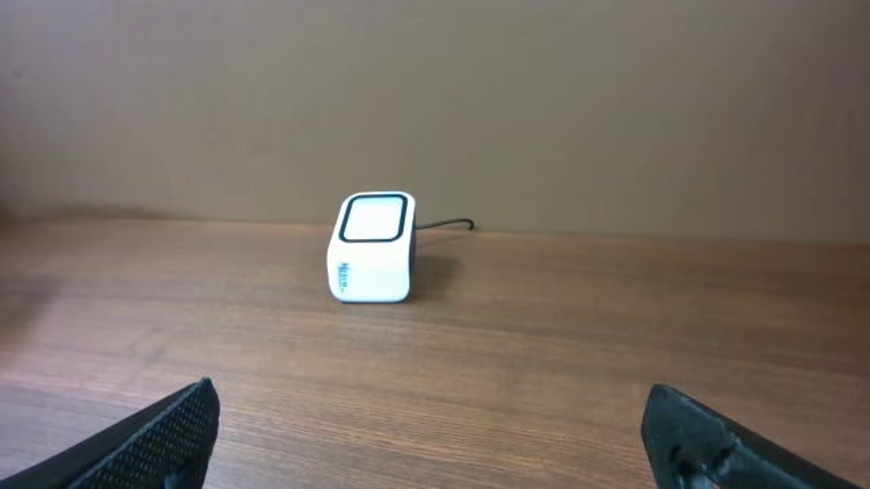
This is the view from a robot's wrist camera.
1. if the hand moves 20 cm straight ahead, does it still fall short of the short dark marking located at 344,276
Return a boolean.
true
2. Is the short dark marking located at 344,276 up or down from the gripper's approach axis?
down
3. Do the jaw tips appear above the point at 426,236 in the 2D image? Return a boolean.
false
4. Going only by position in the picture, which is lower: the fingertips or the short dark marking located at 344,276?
the fingertips
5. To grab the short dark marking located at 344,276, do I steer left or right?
left
